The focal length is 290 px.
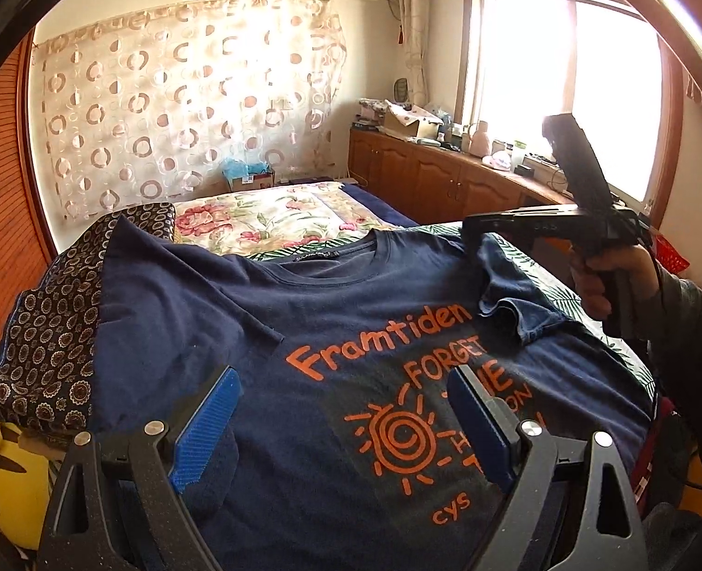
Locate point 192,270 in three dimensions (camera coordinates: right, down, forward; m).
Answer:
(-0.134, -0.014, 0.218)

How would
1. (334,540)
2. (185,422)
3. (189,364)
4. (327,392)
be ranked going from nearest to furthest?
(185,422) → (334,540) → (189,364) → (327,392)

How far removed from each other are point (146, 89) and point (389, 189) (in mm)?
1780

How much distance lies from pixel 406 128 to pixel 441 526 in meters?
1.915

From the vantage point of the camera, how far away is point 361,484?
15.2 cm

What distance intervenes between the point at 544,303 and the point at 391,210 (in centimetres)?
99.8

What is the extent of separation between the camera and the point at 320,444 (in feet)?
0.565

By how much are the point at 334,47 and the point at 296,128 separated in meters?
0.716

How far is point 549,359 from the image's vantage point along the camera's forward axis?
24.3 cm

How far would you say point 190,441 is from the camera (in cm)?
6.5

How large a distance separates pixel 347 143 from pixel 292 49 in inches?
34.97

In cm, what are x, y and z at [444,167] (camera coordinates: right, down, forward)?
(52.3, -66.1, 145.3)

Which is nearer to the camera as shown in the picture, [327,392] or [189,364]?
[189,364]

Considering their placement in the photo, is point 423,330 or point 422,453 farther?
point 423,330

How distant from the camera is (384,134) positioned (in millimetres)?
1774

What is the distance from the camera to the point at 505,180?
3.833 feet

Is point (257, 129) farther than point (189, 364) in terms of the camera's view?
Yes

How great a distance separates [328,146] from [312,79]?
0.550 m

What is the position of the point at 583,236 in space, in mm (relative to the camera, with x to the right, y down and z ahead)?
(167, -37, 154)

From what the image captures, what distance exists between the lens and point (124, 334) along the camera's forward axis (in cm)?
14.3

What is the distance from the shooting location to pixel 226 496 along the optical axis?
127 mm

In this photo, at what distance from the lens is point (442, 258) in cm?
38.6

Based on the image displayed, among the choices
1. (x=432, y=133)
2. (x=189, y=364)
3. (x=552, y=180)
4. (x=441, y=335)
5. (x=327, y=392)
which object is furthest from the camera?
(x=432, y=133)
